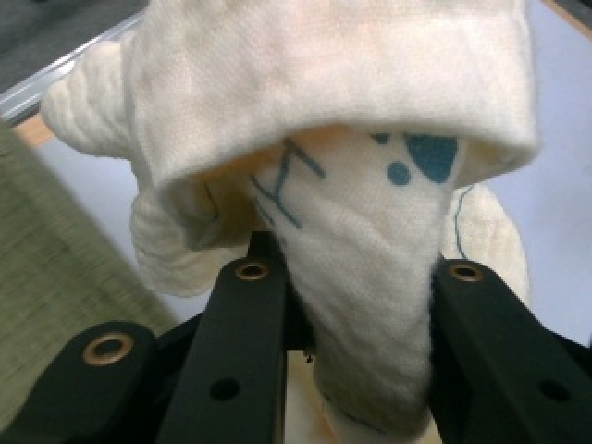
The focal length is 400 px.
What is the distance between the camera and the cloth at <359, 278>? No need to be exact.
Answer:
Maybe 7 centimeters.
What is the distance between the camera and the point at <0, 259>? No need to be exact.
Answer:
Maybe 32 centimeters.
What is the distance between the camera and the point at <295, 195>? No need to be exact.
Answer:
Maybe 7 centimeters.
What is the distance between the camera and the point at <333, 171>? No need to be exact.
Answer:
Maybe 7 centimeters.
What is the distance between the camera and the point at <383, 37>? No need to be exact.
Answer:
Maybe 6 centimeters.
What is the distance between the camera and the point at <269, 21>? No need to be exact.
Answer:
Maybe 6 centimeters.
